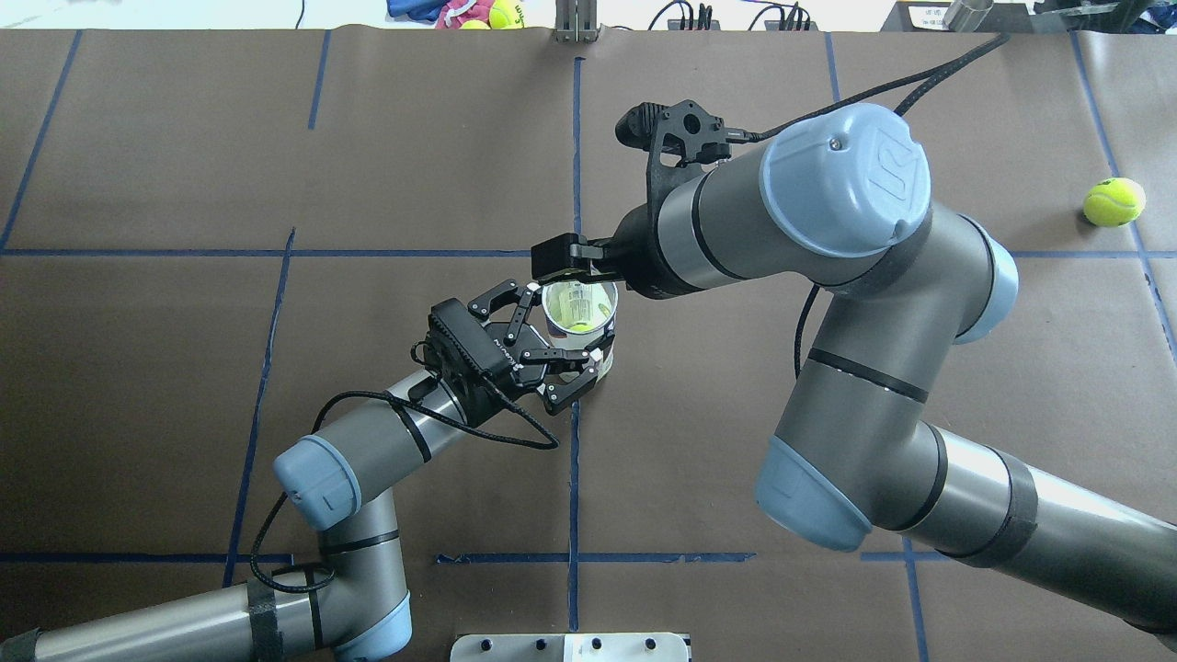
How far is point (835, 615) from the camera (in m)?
0.737
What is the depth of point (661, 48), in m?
1.028
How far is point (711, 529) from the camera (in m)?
0.768
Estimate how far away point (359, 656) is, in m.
0.589
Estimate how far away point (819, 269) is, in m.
0.363
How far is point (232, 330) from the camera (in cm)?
85.3
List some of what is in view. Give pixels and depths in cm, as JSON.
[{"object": "tennis balls beside cloth", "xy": [503, 14], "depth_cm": 111.6}, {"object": "aluminium frame post", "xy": [576, 20], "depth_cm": 99.1}, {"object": "blue cloth", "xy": [427, 12], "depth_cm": 118.0}, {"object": "small metal cylinder", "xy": [965, 15], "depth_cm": 107.9}, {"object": "pink cloth", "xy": [453, 14], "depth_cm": 116.0}]
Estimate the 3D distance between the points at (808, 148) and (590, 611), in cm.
59.7
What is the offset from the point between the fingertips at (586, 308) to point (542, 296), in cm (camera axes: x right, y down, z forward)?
-4.4, -1.1, -3.0
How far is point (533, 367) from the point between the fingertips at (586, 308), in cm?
9.7
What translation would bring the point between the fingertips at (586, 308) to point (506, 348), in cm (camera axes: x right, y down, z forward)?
-7.8, 4.1, -5.3
